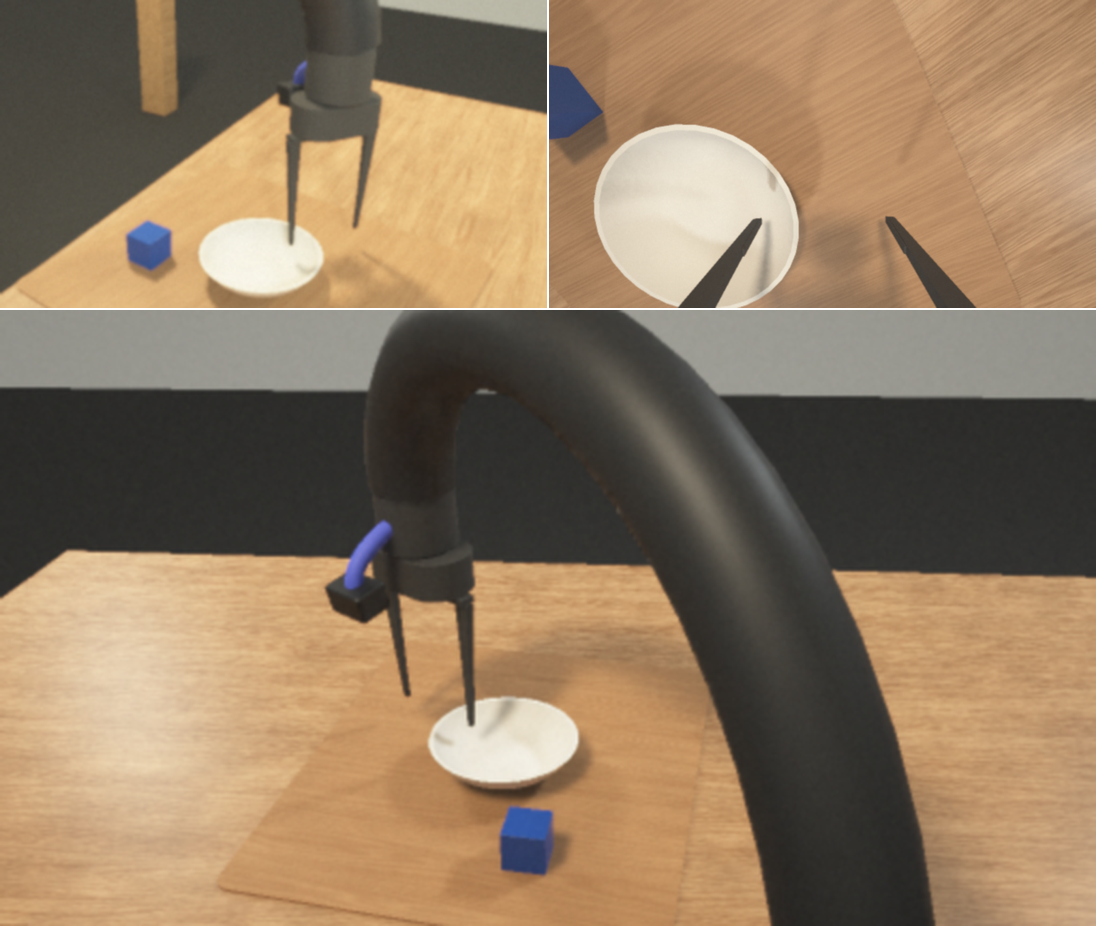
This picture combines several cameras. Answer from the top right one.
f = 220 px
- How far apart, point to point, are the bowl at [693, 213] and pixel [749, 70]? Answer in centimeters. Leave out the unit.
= 10.6
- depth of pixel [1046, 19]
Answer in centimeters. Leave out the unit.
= 13.1
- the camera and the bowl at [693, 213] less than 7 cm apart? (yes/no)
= no
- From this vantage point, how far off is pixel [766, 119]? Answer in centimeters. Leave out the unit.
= 14.4
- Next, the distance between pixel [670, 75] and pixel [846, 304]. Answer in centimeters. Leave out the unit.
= 20.9
